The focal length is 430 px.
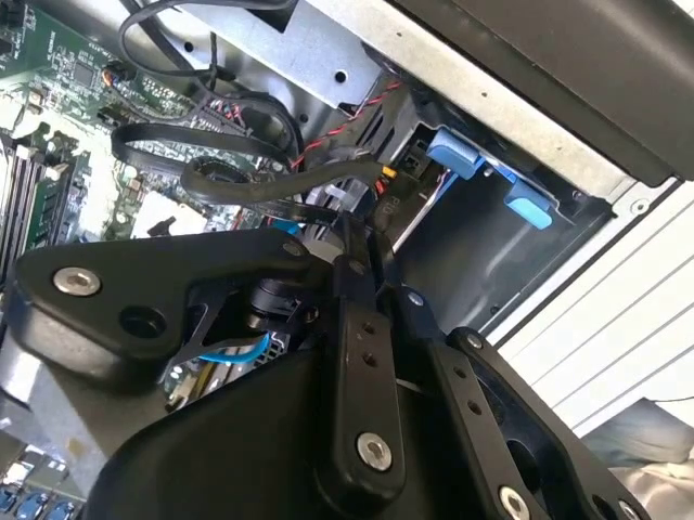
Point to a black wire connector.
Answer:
[345, 222]

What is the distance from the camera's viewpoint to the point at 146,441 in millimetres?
60

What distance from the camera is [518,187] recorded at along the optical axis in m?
0.144

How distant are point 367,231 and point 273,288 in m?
0.054

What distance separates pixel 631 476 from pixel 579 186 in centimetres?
97.7

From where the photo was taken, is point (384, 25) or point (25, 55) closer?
point (384, 25)

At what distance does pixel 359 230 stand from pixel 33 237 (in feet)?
0.936

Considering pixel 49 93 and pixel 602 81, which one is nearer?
pixel 602 81

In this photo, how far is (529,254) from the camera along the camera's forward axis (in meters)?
0.169

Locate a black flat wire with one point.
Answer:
(232, 174)

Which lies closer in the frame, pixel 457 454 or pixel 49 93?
pixel 457 454

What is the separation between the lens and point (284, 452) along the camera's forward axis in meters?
0.068

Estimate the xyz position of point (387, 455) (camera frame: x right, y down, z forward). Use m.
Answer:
(0.007, 0.031, 0.067)

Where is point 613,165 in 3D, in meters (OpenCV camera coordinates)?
(0.079, -0.027, 0.125)

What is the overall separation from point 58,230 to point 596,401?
1.621 ft

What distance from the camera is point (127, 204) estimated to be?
315mm

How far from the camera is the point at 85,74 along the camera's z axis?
10.68 inches

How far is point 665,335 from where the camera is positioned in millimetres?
356

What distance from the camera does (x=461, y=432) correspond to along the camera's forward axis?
0.076 metres
